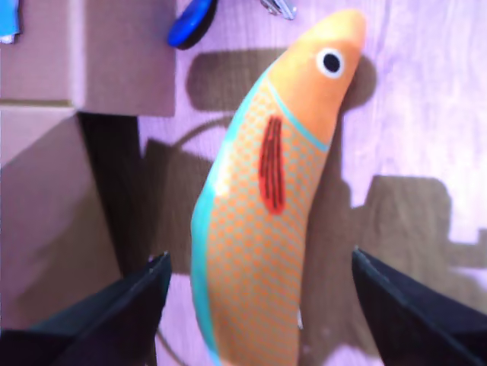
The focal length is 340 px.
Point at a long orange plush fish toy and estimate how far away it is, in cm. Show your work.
Pixel: (265, 220)
Edge pixels: (209, 171), (314, 193)
Size in the image = √((314 - 209)² + (193 - 171)²) = 107 px
True size ≈ 4.6 cm
Depth = focal length · true size / size in the image = 340 · 4.6 / 107 = 14.6 cm
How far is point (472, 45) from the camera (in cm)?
14.6
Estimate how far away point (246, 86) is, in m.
0.183
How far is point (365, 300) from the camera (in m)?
0.118
